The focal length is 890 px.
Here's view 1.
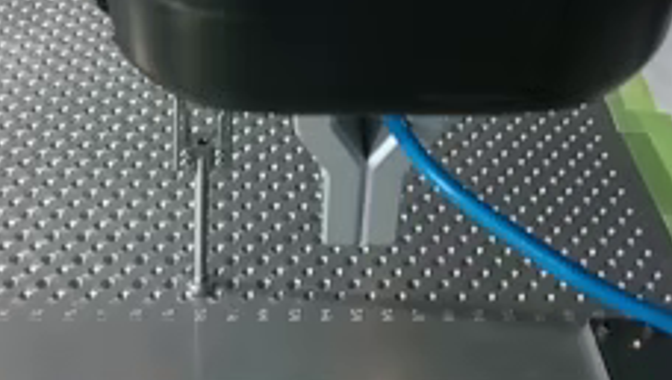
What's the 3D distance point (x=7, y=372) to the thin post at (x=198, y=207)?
14.6 centimetres
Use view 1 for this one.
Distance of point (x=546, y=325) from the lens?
58.5 centimetres
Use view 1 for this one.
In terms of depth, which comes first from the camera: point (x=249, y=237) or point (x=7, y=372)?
point (x=7, y=372)
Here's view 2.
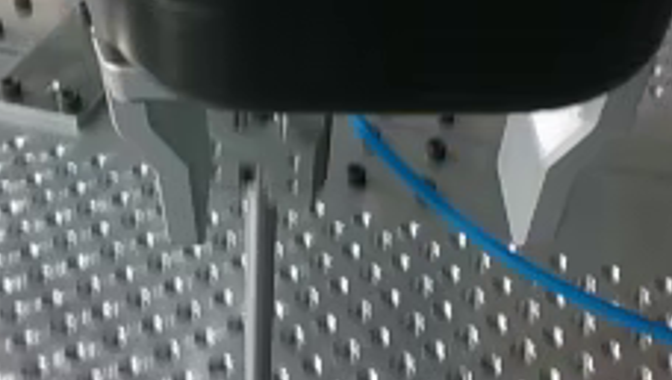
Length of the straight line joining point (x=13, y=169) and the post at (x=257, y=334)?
17.8 centimetres
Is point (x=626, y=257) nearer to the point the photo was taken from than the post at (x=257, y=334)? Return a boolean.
false
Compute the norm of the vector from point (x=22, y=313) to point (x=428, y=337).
14.9 centimetres
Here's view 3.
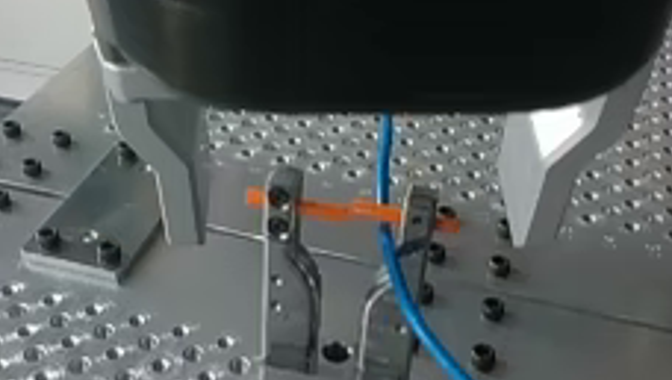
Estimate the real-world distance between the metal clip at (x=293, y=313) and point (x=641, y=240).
29.7 centimetres
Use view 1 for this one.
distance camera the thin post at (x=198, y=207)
52.3 centimetres
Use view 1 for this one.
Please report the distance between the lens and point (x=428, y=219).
64.2 centimetres
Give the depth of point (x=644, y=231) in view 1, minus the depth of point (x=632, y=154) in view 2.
23.8 centimetres
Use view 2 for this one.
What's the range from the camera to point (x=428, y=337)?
32.6 centimetres
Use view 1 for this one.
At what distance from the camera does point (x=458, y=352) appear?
56.1 centimetres
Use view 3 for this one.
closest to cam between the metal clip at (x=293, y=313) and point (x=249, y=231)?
the metal clip at (x=293, y=313)
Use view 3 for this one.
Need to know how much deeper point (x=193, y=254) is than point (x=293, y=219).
23.9 centimetres
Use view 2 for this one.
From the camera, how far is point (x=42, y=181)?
37.9 centimetres
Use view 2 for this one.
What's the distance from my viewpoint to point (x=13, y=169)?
38.2 centimetres
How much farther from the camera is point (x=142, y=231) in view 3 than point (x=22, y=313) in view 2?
9.4 centimetres
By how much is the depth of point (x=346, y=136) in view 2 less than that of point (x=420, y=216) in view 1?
22.9 centimetres
